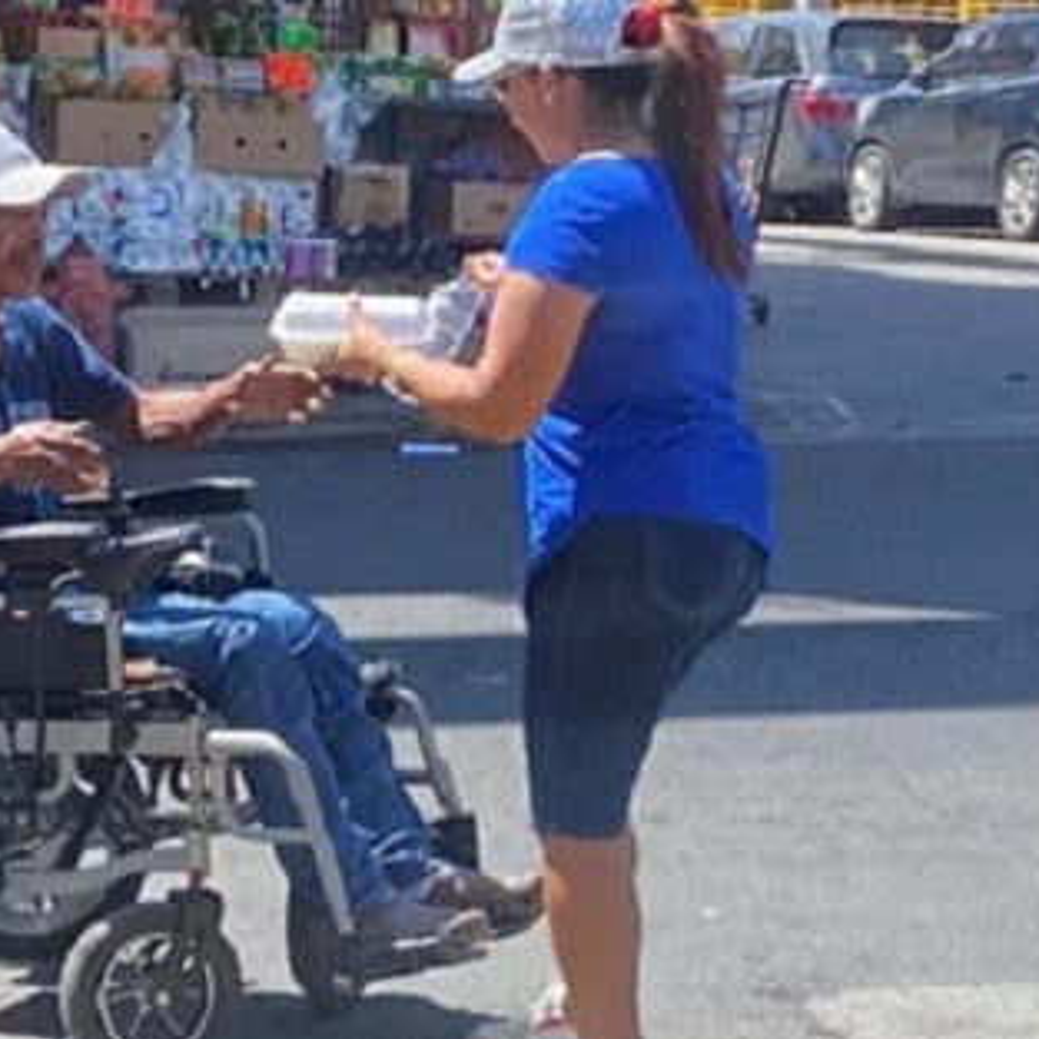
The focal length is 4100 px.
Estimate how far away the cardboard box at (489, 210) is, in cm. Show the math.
Edges: (448, 197), (528, 196)
Physical span ≈ 31.7 cm
Span in the image = √((528 - 448)² + (197 - 196)²) = 80 px
Depth = focal length · physical span / span in the image = 4100 · 31.7 / 80 = 1624.6 cm
